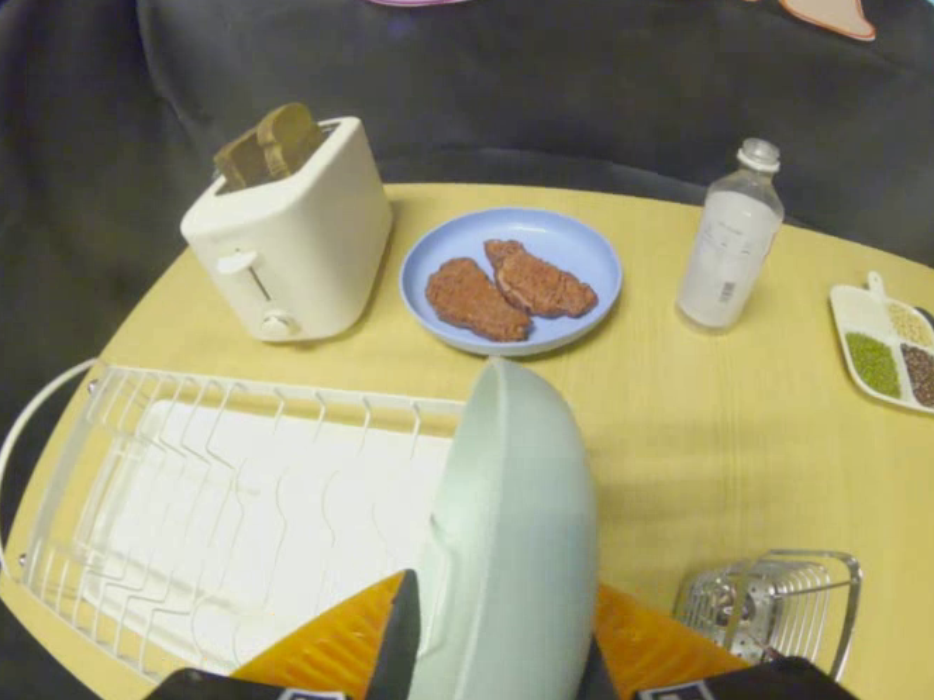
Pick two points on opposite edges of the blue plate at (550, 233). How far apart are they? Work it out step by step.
True size ≈ 19.7 cm
Edge pixels: (400, 281), (621, 281)
Apparent size = 621 - 400 = 221 px
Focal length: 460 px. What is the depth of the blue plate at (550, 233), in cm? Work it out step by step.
Depth = focal length · true size / apparent size = 460 · 19.7 / 221 = 41.0 cm
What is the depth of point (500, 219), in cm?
45.3
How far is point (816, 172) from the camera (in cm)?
42.6
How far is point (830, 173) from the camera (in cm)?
41.4
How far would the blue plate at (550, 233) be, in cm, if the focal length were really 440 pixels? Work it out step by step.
Depth = focal length · true size / apparent size = 440 · 19.7 / 221 = 39.2 cm
